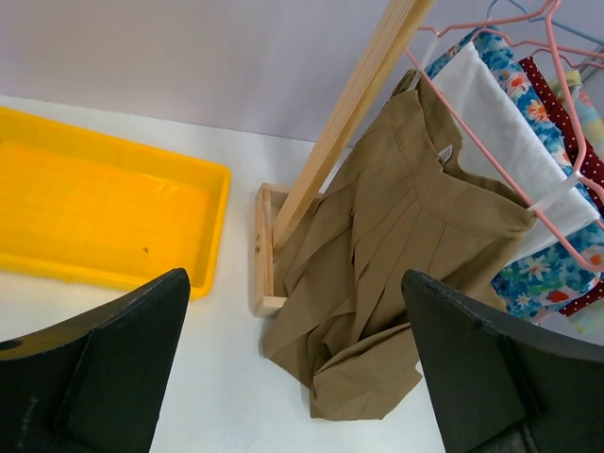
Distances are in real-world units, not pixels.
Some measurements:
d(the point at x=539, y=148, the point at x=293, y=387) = 457 mm
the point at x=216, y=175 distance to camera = 639 mm
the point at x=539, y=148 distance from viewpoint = 444 mm
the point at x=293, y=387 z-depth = 537 mm
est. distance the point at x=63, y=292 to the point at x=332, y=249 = 381 mm
